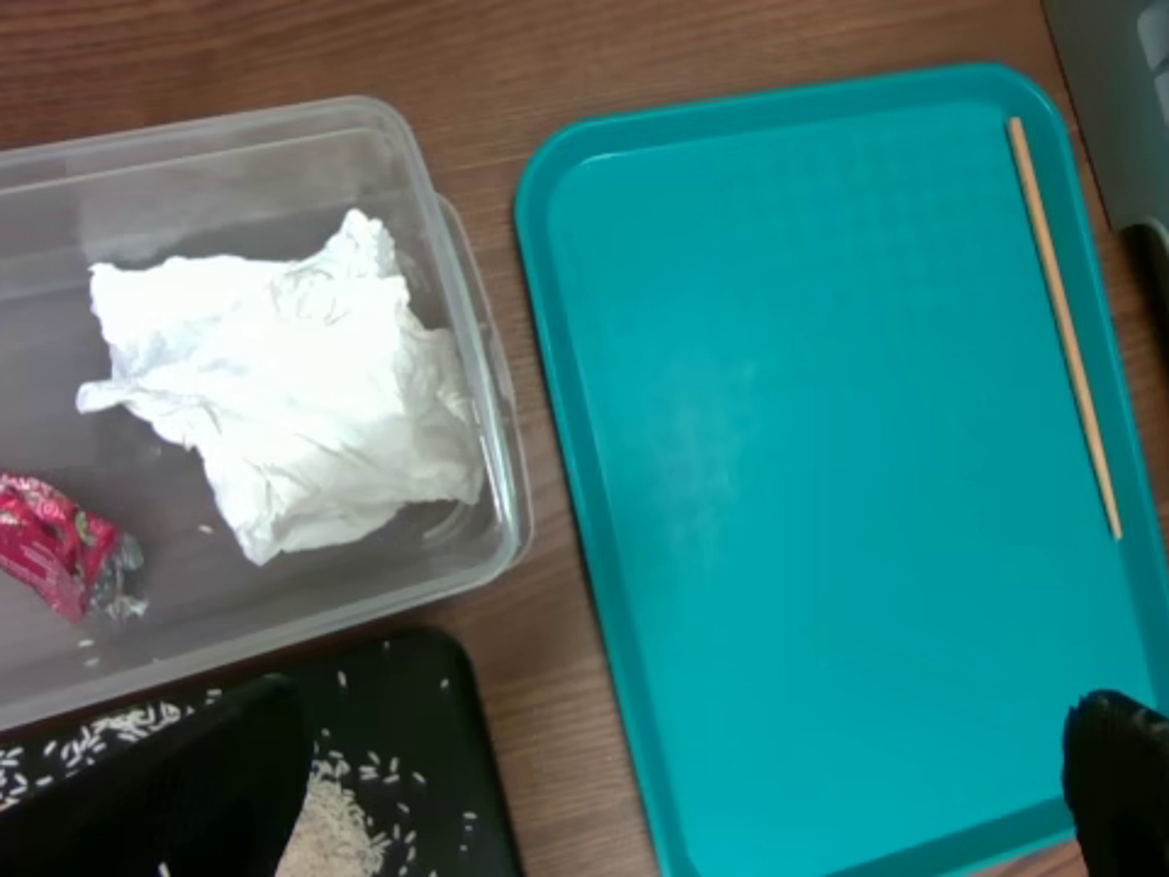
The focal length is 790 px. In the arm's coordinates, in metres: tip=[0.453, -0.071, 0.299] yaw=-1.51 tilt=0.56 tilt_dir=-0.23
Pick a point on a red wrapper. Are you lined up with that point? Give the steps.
Red wrapper: at (3, 515)
Where the gripper would land: (577, 555)
Offset right in the picture ≈ -0.237 m
Offset up in the picture ≈ 0.017 m
Picture right, in the arm's axes = (cos(yaw), sin(yaw)) = (cos(-1.51), sin(-1.51)) = (0.061, -0.998)
Picture up, in the arm's axes = (-sin(yaw), cos(yaw)) = (0.998, 0.061)
Move = offset right · picture right + offset up · picture up = -0.237 · (0.061, -0.998) + 0.017 · (0.998, 0.061) = (0.003, 0.238) m
New position = tip + move = (0.453, -0.071) + (0.003, 0.238) = (0.456, 0.167) m
Length of the move = √(0.003² + 0.238²) = 0.238 m
Lined up (within 0.02 m)? 0.238 ≥ 0.02, so no
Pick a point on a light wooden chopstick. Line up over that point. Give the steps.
Light wooden chopstick: at (1016, 125)
Where the gripper would land: (577, 555)
Offset right in the picture ≈ 0.238 m
Offset up in the picture ≈ 0.239 m
Picture right, in the arm's axes = (cos(yaw), sin(yaw)) = (cos(-1.51), sin(-1.51)) = (0.061, -0.998)
Picture up, in the arm's axes = (-sin(yaw), cos(yaw)) = (0.998, 0.061)
Move = offset right · picture right + offset up · picture up = 0.238 · (0.061, -0.998) + 0.239 · (0.998, 0.061) = (0.253, -0.223) m
New position = tip + move = (0.453, -0.071) + (0.253, -0.223) = (0.706, -0.294) m
Length of the move = √(0.253² + (-0.223)²) = 0.337 m
Lined up to begin with (within 0.02 m)? 0.337 ≥ 0.02, so no
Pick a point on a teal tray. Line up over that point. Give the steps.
Teal tray: at (870, 588)
Where the gripper would land: (577, 555)
Offset right in the picture ≈ 0.152 m
Offset up in the picture ≈ -0.017 m
Picture right, in the arm's axes = (cos(yaw), sin(yaw)) = (cos(-1.51), sin(-1.51)) = (0.061, -0.998)
Picture up, in the arm's axes = (-sin(yaw), cos(yaw)) = (0.998, 0.061)
Move = offset right · picture right + offset up · picture up = 0.152 · (0.061, -0.998) + (-0.017) · (0.998, 0.061) = (-0.008, -0.153) m
New position = tip + move = (0.453, -0.071) + (-0.008, -0.153) = (0.445, -0.224) m
Length of the move = √((-0.008)² + (-0.153)²) = 0.153 m
Lined up to begin with (within 0.02 m)? 0.153 ≥ 0.02, so no
